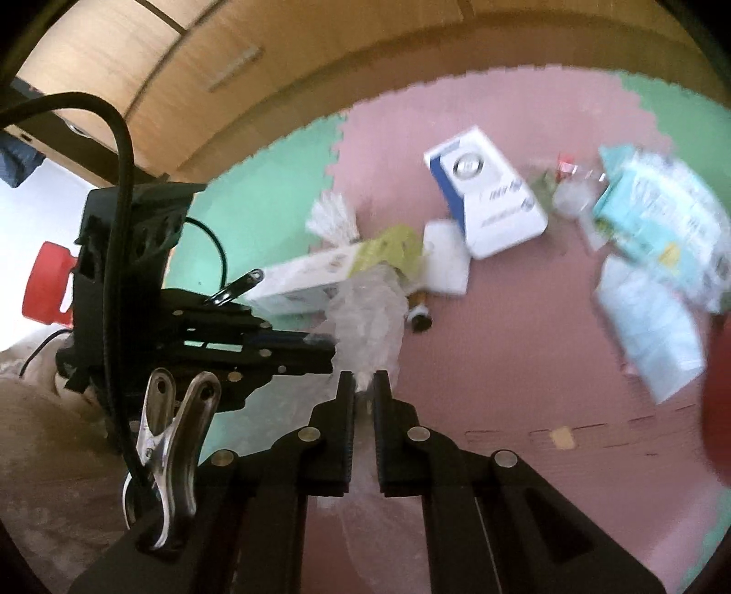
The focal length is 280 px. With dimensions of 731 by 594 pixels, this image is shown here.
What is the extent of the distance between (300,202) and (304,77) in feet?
0.78

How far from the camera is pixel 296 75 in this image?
34.5 cm

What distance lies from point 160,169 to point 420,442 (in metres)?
0.80

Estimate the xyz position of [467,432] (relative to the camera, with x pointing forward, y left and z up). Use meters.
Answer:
(0.216, -0.088, -0.103)

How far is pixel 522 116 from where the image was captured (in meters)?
0.27

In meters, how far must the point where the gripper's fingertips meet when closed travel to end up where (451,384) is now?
0.13

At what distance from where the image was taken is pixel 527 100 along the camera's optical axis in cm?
27.4

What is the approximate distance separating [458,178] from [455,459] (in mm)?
252

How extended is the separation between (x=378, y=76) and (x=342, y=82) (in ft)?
0.21

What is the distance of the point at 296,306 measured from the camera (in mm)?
278

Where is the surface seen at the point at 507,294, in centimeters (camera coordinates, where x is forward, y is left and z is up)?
(23.2, -12.9, 1.5)

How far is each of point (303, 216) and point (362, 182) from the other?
99 mm

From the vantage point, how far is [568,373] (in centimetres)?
18.8

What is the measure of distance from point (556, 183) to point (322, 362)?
0.901 feet

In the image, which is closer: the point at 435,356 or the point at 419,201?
the point at 435,356

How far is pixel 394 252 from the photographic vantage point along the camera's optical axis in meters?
0.23

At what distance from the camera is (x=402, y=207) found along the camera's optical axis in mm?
315

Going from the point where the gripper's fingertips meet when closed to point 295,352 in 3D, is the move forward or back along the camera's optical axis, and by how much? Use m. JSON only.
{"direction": "forward", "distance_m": 0.029}

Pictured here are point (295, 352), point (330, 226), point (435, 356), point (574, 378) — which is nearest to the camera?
point (295, 352)

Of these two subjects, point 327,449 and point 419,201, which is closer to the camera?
point 327,449

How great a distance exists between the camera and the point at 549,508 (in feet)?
0.15

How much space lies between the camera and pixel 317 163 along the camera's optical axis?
1.380 feet

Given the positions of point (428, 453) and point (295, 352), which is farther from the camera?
point (295, 352)

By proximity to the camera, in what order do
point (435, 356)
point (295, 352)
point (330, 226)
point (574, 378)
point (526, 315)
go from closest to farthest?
point (295, 352) < point (574, 378) < point (526, 315) < point (435, 356) < point (330, 226)

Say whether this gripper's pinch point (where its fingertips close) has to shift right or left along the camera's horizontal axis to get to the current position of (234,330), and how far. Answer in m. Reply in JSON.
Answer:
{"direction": "left", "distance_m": 0.083}

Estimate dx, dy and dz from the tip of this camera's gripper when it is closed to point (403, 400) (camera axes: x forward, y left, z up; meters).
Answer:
(0.121, -0.035, -0.046)

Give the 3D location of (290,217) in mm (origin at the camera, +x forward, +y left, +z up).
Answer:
(406, 110, 140)
